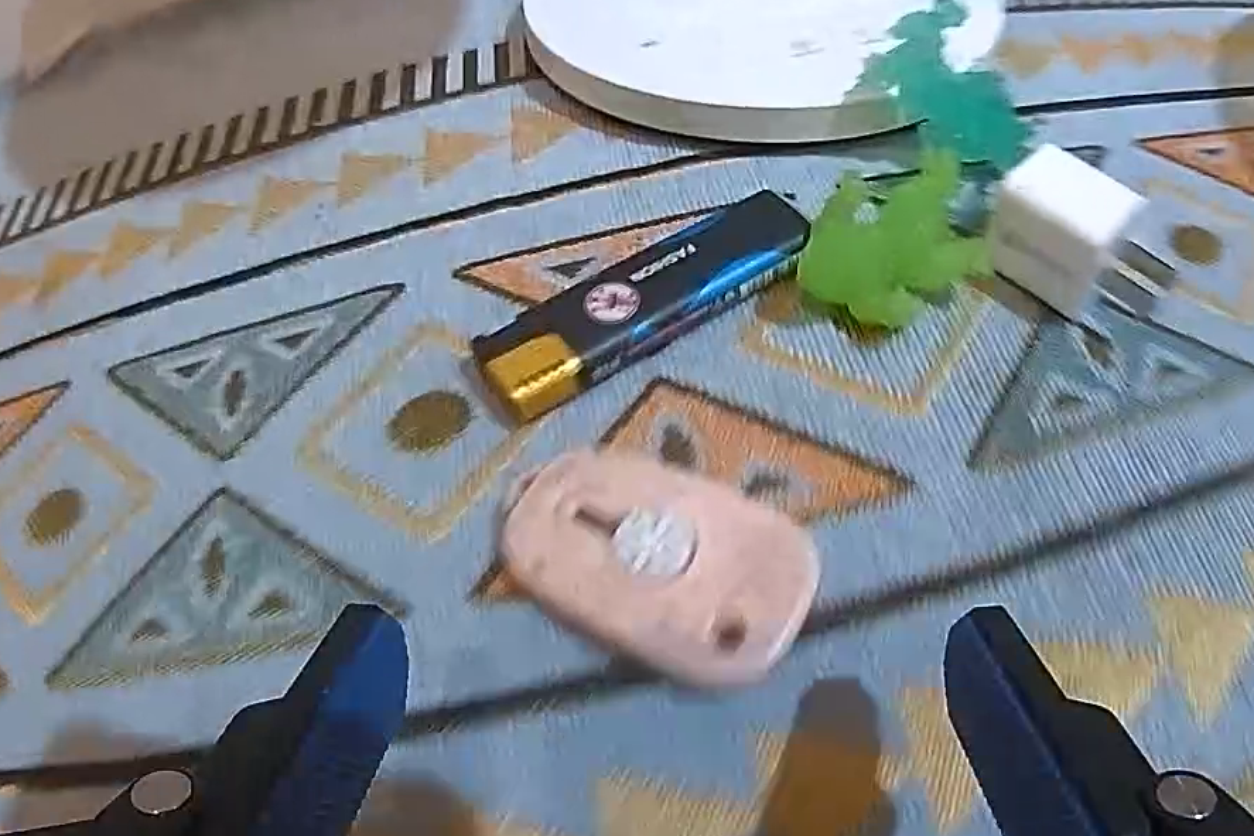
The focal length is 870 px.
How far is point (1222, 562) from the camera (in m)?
0.147
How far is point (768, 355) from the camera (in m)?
0.186
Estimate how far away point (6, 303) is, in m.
0.216
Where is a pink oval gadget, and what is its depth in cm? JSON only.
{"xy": [649, 556], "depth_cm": 15.8}
